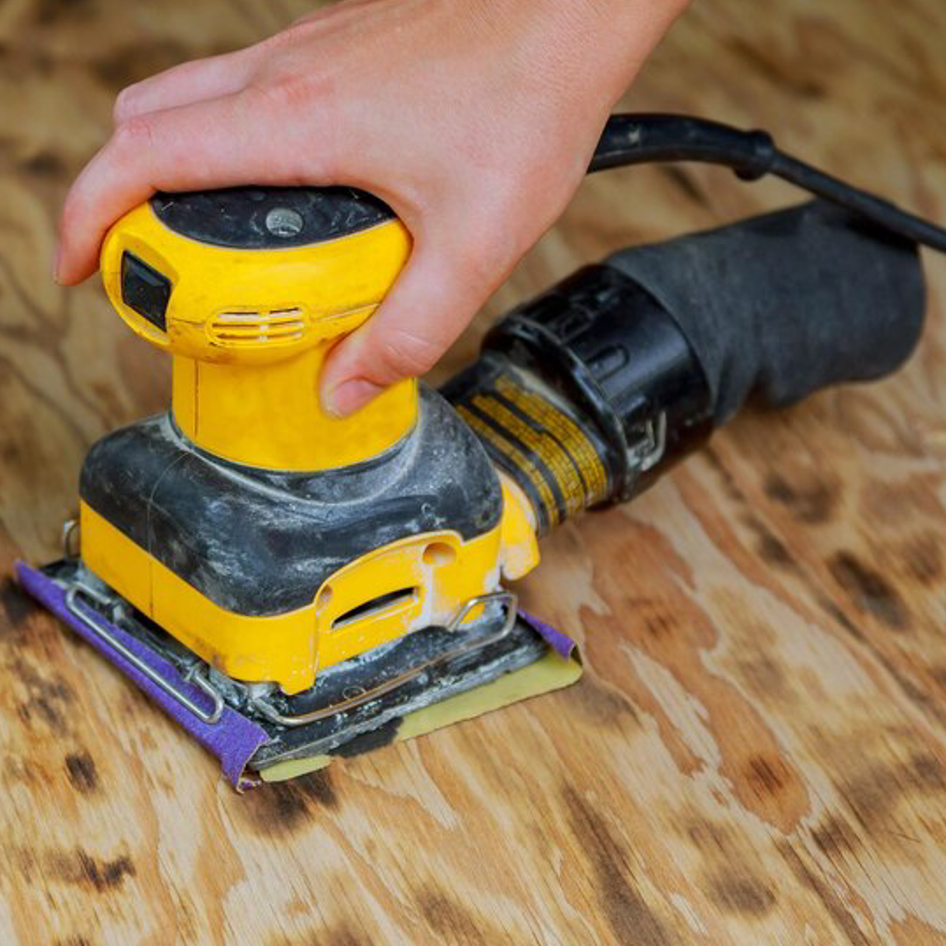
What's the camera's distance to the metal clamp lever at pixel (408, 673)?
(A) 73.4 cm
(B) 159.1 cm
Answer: (A) 73.4 cm
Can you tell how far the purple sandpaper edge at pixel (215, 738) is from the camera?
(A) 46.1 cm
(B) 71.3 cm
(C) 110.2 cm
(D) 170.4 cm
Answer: (B) 71.3 cm
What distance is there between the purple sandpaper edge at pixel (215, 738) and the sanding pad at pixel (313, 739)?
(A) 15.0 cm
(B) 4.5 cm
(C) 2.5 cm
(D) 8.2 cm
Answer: (C) 2.5 cm
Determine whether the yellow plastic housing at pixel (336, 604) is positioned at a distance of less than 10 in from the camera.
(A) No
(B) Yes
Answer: (A) No
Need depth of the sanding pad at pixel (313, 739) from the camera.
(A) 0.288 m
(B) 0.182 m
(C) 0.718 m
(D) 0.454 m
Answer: (C) 0.718 m
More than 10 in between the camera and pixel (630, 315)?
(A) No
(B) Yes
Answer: (B) Yes
